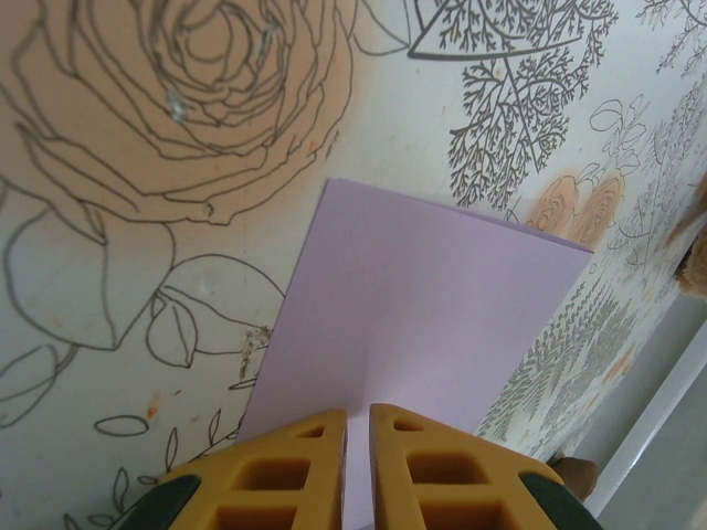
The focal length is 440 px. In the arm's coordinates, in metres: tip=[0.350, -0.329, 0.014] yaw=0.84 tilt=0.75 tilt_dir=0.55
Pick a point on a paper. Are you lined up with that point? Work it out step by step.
Paper: at (418, 303)
Spot straight below the gripper: (351, 421)
Offset right in the picture ≈ 0.018 m
Offset up in the picture ≈ 0.024 m
Picture right, in the arm's axes = (cos(yaw), sin(yaw)) = (cos(0.84), sin(0.84)) = (0.667, 0.745)
Picture up, in the arm's axes = (-sin(yaw), cos(yaw)) = (-0.745, 0.667)
Move = offset right × picture right + offset up × picture up = 0.018 × (0.667, 0.745) + 0.024 × (-0.745, 0.667) = (-0.006, 0.029) m
Goal = tip + move = (0.350, -0.329) + (-0.006, 0.029) = (0.344, -0.300) m
Length of the move = √((-0.006)² + 0.029²) = 0.030 m
Lined up (within 0.02 m)? 0.030 ≥ 0.02, so no
